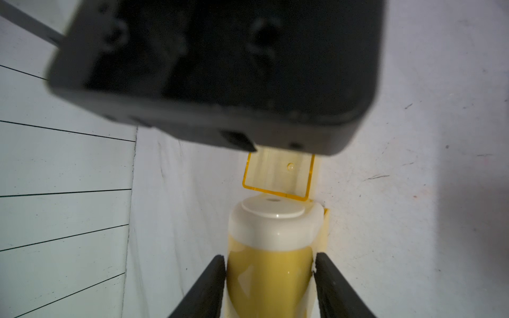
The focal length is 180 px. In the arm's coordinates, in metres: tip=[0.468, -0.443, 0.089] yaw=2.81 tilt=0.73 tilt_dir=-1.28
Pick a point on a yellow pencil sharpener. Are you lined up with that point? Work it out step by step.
Yellow pencil sharpener: pixel (270, 275)
Where the gripper would land if lowered vertically: (259, 259)
Offset right in the image ≈ 0.014 m
Offset up in the image ≈ 0.004 m
Image right, in the arm's axes = (cos(yaw), sin(yaw)) = (cos(2.81), sin(2.81)) = (-0.946, 0.326)
Image up, in the arm's axes = (-sin(yaw), cos(yaw)) = (-0.326, -0.946)
Move = offset right × image right + offset up × image up = 0.014 × (-0.946, 0.326) + 0.004 × (-0.326, -0.946) = (-0.015, 0.001) m
Target = tip + move = (0.468, -0.443) + (-0.015, 0.001) = (0.453, -0.442) m
Distance to move = √((-0.015)² + 0.001²) = 0.015 m
Lined up (within 0.02 m)? 0.015 < 0.02, so yes
